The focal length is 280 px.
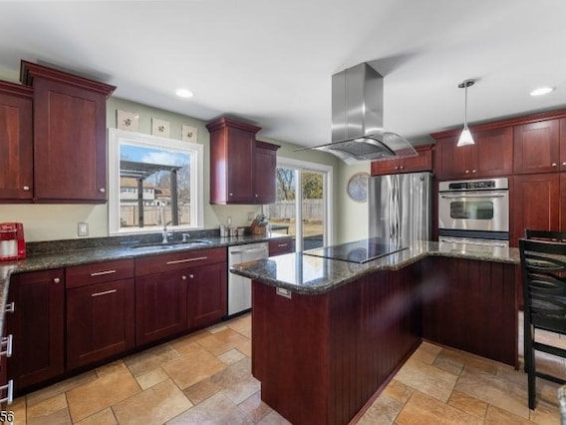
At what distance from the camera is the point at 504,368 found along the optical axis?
86.5 inches

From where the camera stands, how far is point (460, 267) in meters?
2.42

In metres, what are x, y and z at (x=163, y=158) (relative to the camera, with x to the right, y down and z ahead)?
(-1.39, -0.63, 3.20)

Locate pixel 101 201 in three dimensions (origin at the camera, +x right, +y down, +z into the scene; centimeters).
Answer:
(-157, -10, 235)

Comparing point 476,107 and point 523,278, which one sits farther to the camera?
point 476,107

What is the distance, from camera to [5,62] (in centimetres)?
208

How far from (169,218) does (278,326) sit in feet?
6.95

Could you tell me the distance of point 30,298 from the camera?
184 cm

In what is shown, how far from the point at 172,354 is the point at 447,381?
7.24 ft

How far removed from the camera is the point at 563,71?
2244mm

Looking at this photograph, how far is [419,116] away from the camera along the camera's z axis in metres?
3.36

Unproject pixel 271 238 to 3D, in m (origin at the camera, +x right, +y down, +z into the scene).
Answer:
(-0.15, 0.33, 3.49)

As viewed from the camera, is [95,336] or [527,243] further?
[95,336]

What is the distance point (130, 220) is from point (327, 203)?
358 centimetres

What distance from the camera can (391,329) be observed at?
2.10 metres

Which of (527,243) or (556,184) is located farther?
(556,184)

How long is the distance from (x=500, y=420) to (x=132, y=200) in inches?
137

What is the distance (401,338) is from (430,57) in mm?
2161

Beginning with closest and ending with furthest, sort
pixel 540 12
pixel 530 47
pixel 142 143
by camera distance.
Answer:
pixel 540 12 → pixel 530 47 → pixel 142 143

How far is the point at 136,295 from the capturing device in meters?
2.34

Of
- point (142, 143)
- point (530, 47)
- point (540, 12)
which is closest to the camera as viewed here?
point (540, 12)

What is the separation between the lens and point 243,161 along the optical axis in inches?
136

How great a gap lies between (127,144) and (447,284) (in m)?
3.42
